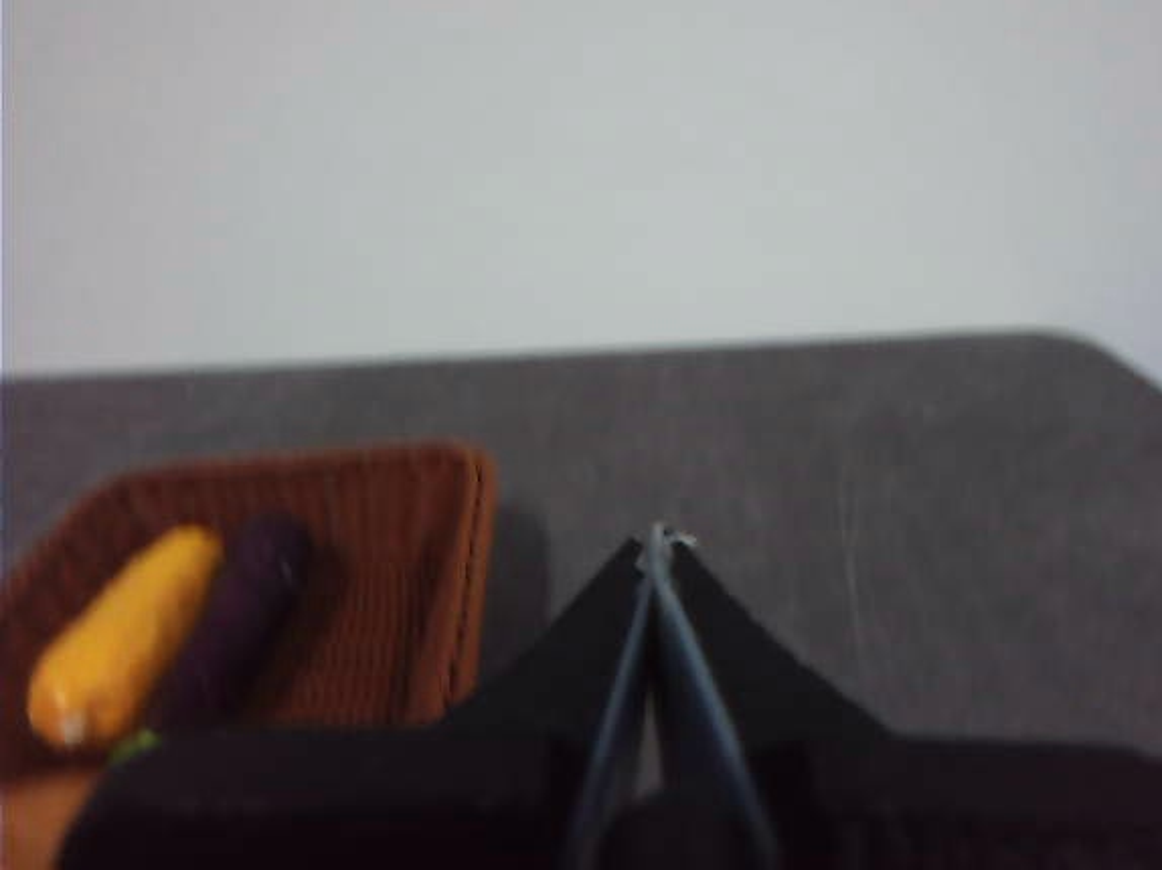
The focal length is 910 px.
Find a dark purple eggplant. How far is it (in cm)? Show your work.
Position in the image: (209, 678)
Endpoints: (201, 615), (272, 649)
Size in the image = √((272 − 201)² + (649 − 615)²) = 79 px
True size ≈ 3.1 cm
Depth = focal length × true size ÷ size in the image = 910 × 3.1 ÷ 79 = 35.7 cm
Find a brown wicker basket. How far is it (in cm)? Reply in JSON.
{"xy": [375, 648], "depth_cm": 41.5}
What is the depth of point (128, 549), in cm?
43.6
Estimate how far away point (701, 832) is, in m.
0.087
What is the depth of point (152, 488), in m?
0.453
